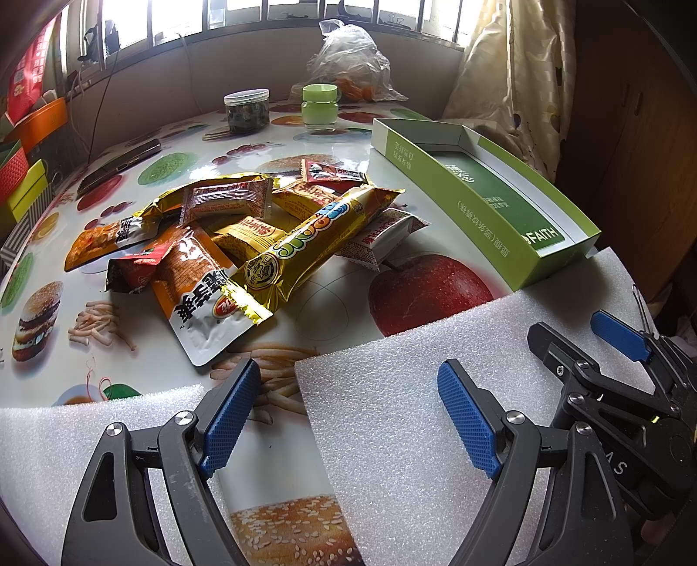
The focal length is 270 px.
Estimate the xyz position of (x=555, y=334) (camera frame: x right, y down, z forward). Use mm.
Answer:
(111, 22, 109)

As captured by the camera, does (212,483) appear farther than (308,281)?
No

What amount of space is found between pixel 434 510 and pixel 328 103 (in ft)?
1.41

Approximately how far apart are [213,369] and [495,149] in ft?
1.22

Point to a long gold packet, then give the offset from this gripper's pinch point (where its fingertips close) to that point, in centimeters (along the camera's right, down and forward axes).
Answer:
[314, 244], offset (-1.6, -5.9, 0.0)

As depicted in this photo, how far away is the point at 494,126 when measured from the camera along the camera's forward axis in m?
0.53

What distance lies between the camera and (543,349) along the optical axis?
11.7cm

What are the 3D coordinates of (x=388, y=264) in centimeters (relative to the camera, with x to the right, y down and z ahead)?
(2.7, -1.8, 16.9)

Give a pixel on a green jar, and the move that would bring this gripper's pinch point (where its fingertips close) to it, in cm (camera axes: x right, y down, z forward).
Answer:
(320, 107), offset (-3.6, -29.6, 18.1)

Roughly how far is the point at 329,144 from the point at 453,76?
25.92 inches

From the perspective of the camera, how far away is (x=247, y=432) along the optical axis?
0.332 feet

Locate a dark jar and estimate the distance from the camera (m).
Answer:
[246,109], 0.307 m

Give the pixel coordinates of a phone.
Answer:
[118, 166]

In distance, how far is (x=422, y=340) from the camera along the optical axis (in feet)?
0.43

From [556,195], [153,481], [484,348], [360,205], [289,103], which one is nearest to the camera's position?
[153,481]

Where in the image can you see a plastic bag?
[349,57]

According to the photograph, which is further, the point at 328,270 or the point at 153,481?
the point at 328,270

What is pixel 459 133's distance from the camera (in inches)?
12.22

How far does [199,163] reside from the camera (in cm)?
25.8

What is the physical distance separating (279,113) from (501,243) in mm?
443

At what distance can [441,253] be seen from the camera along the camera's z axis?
179mm

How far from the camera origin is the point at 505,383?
0.11 meters
